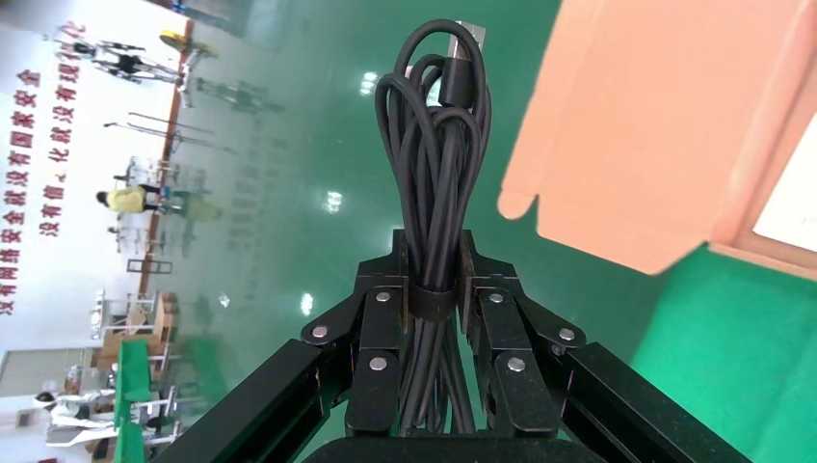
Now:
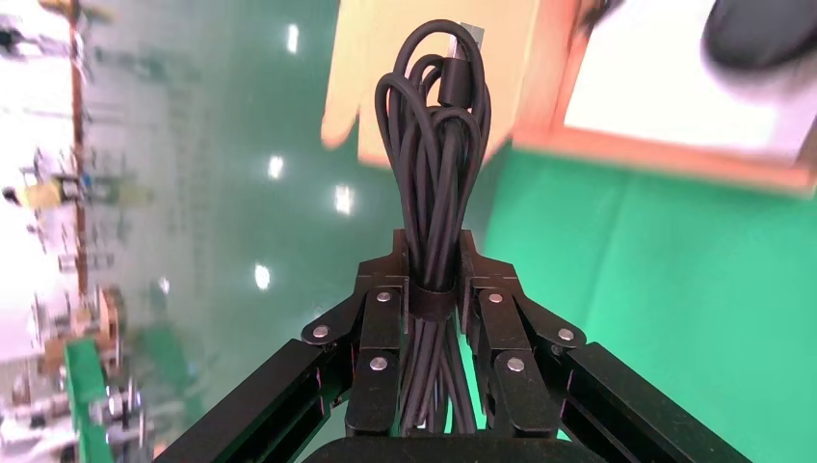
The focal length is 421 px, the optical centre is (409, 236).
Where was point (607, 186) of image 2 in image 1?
[798, 298]
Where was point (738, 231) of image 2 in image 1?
out of view
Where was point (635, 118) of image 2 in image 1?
out of view
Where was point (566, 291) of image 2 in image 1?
[741, 389]
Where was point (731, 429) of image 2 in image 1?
out of view
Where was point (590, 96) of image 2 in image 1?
[784, 215]
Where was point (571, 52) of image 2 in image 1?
[765, 172]
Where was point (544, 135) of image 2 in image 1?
[729, 241]
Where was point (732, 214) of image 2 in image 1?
out of view
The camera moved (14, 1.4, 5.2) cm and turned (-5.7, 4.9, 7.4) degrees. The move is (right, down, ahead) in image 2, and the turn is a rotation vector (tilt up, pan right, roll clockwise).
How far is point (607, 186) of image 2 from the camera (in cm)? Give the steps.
In image 1: (798, 298)
Lens distortion: small
Without the rotation = (798, 298) rotated by (5.7, -4.9, -7.4) degrees = (737, 208)
Parallax in x = 737 - 607 = 130 px
Pixels from centre = 737 - 409 = 328 px
Depth = (focal length * move right - pixels from centre * move ahead) / parallax = (421 * 14 - 328 * 5.2) / 130 = (5894 - 1705.6) / 130 = 4188.4 / 130 = 32.2 cm
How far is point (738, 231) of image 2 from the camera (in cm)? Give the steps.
In image 1: out of view, so can't triangulate
Depth ~ 26.1 cm
